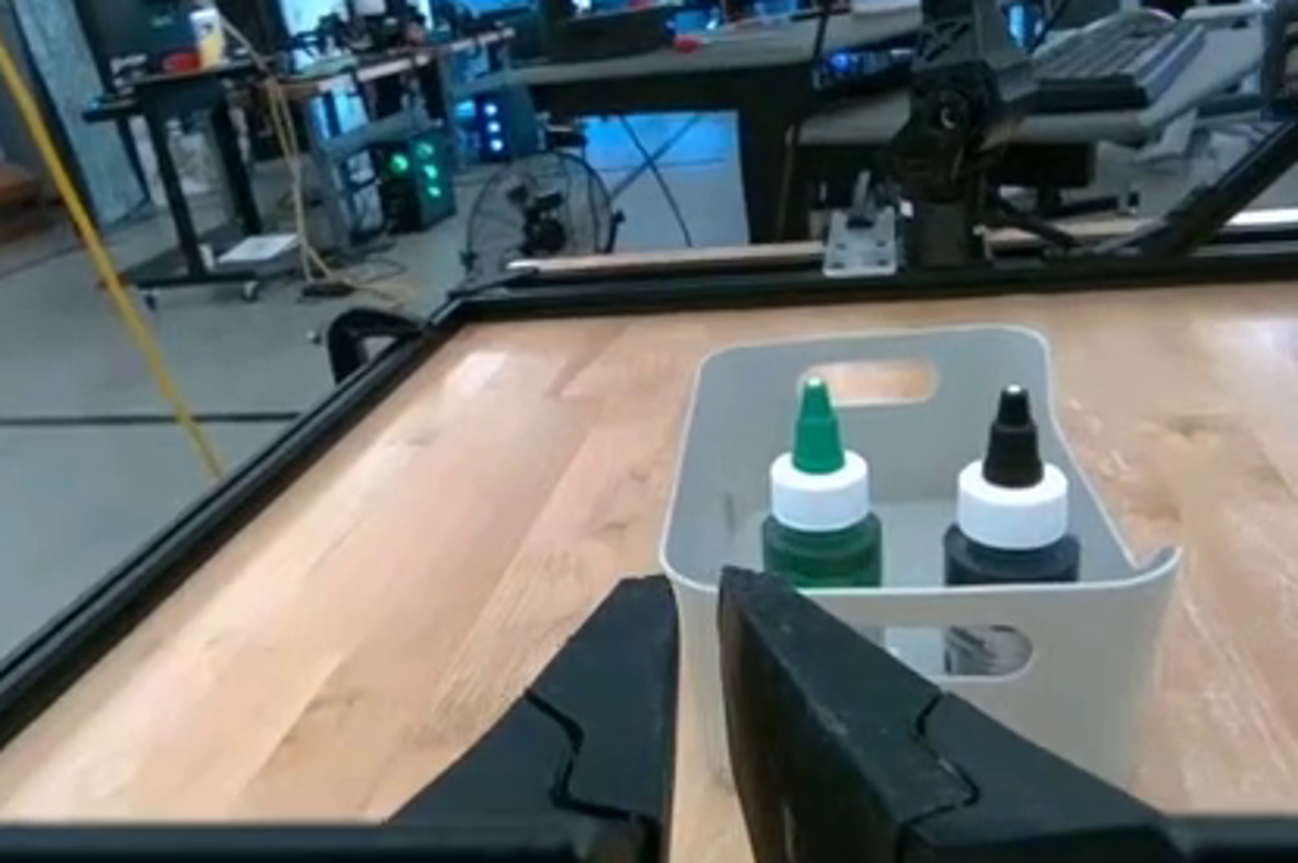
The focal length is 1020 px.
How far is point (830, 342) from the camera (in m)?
0.435
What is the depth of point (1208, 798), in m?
0.286
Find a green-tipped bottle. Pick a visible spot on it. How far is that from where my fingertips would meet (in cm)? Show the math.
Where the fingertips would meet: at (687, 598), depth ≈ 11.0 cm
Green-tipped bottle: at (824, 533), depth ≈ 28.6 cm
Ahead = object depth − fingertip depth = 28.6 − 11.0 = 17.6 cm
Right of the fingertips ≈ 5.5 cm
Down from the fingertips ≈ 1.3 cm
Total distance = √(ahead² + right² + down²) = √(17.6² + 5.5² + 1.3²) = 18.5 cm
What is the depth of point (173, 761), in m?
0.368
